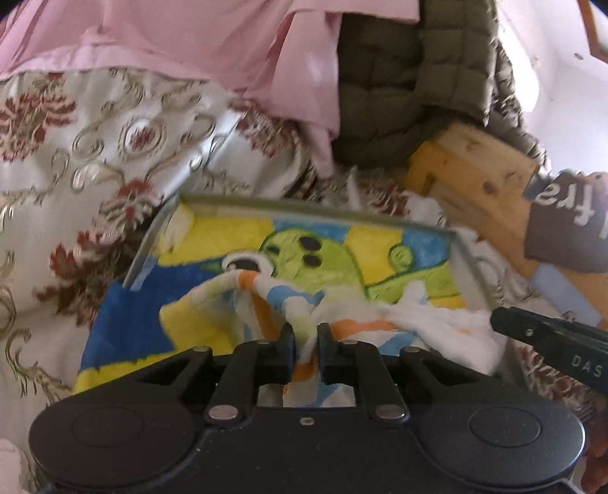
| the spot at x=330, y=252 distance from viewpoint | 30.2 centimeters |
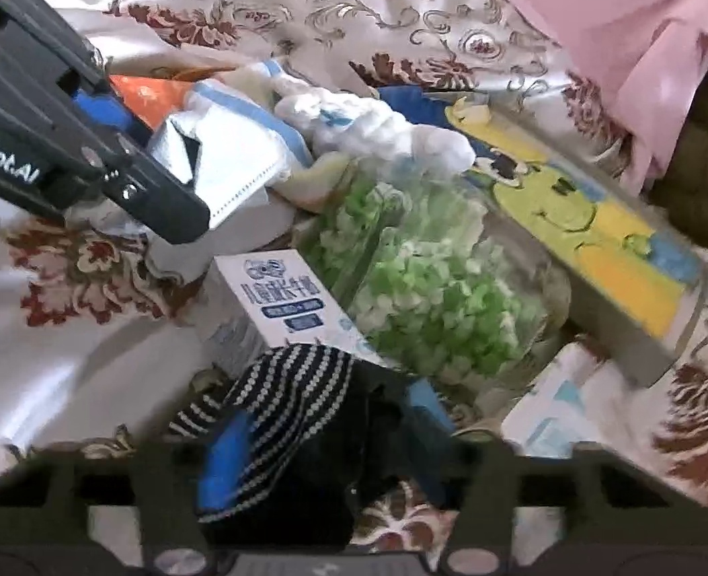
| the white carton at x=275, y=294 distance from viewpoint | 22.0 centimeters |
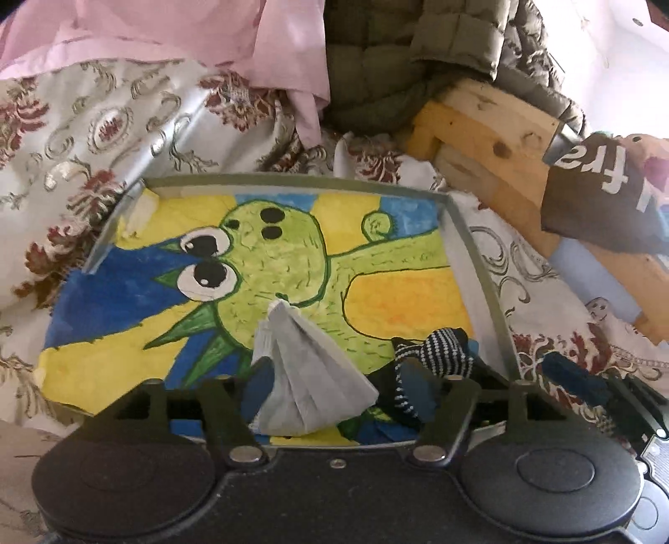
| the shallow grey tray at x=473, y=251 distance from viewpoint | 28.5 centimeters |
